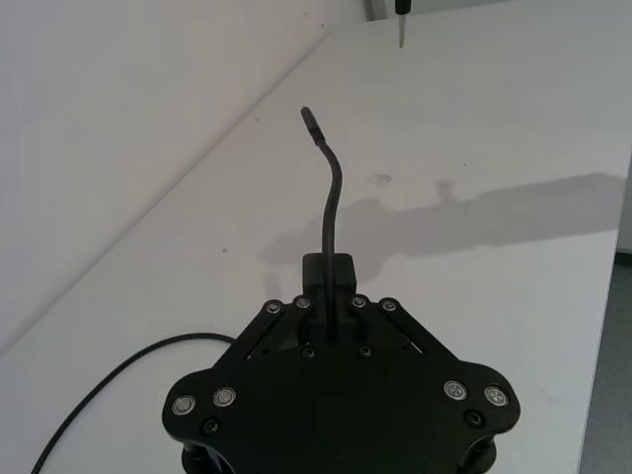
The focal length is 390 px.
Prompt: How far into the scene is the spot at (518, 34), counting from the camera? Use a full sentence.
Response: Relative to the camera, the spot at (518, 34) sits at a depth of 52.7 centimetres.

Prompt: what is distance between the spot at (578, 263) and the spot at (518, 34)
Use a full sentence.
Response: distance from the spot at (578, 263) to the spot at (518, 34) is roughly 40.1 centimetres

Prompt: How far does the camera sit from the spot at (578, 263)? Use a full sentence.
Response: In camera coordinates, the spot at (578, 263) has a depth of 27.5 centimetres.

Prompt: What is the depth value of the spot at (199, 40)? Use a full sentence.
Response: From the viewpoint of this photo, the spot at (199, 40) is 52.9 centimetres away.

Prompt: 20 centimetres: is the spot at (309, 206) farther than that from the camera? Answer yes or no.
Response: Yes.

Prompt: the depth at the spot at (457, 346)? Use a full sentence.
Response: From the lens, the spot at (457, 346) is about 26.2 centimetres away.

